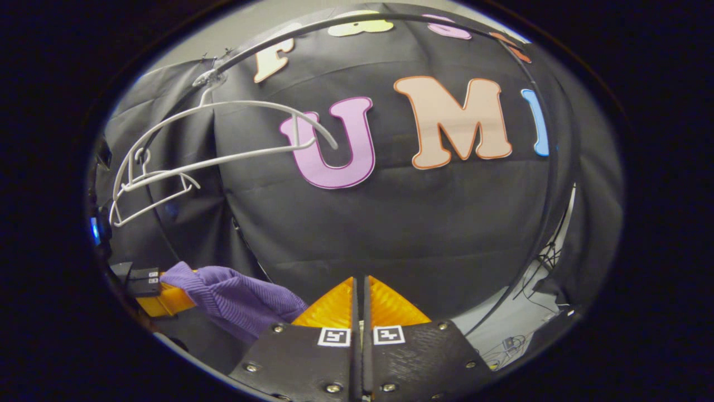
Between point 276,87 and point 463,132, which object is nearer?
point 463,132

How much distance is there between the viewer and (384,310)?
90 millimetres

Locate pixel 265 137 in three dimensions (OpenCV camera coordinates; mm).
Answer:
(-309, -258, 495)

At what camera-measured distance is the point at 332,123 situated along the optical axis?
46.8 cm

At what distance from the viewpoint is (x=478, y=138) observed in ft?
1.288

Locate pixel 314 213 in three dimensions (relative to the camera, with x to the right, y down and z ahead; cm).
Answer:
(-14.6, 2.8, 58.1)

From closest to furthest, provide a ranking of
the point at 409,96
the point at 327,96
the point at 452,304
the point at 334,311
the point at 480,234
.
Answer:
the point at 334,311
the point at 409,96
the point at 327,96
the point at 480,234
the point at 452,304

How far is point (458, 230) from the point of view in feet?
1.679

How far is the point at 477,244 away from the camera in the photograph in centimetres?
51.5

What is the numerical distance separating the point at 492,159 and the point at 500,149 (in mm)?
48

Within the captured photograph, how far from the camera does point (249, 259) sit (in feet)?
2.121

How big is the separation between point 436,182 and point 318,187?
35.8 cm

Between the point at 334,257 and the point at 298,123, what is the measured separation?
0.538m

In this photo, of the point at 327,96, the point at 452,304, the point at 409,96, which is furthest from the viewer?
the point at 452,304

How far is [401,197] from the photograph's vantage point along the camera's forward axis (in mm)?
510

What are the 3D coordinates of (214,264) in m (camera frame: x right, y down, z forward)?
(-0.591, 0.275, 0.515)

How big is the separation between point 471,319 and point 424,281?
2.052ft

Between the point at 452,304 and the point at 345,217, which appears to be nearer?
the point at 345,217

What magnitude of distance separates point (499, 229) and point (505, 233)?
4.4 cm

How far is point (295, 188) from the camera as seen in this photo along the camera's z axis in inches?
22.03

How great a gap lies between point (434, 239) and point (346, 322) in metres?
0.529

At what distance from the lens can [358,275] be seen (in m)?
0.643

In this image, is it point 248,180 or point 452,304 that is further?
point 452,304
